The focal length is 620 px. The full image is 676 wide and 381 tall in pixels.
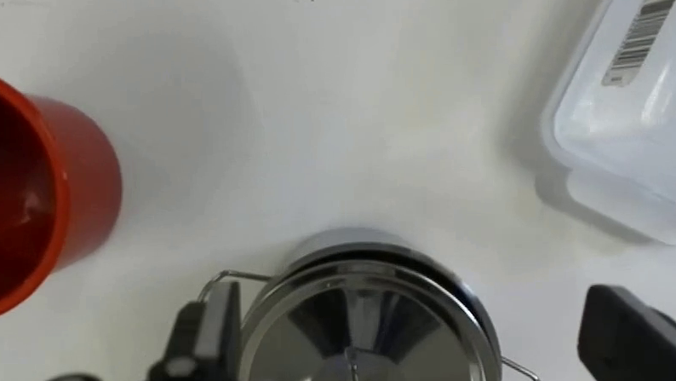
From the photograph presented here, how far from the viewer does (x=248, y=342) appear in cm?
21.6

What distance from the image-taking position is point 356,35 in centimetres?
29.5

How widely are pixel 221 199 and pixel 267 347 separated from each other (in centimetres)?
9.9

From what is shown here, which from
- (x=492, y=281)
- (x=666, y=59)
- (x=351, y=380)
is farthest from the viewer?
(x=492, y=281)

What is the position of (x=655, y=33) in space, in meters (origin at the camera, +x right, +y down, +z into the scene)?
(0.127, -0.062, 0.266)

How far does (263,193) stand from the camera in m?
0.295

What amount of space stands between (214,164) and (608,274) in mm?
188

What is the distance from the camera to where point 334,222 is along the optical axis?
294mm

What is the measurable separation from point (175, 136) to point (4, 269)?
9.9cm

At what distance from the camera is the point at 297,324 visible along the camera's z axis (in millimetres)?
216

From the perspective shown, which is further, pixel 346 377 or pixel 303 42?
pixel 303 42

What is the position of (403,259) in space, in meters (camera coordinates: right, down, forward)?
(0.023, 0.025, 0.221)

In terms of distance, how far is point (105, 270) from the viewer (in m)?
0.298

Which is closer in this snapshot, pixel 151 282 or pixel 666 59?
pixel 666 59

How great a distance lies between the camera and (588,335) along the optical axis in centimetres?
16.1

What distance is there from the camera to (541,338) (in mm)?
295

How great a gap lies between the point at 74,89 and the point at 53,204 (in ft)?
0.184
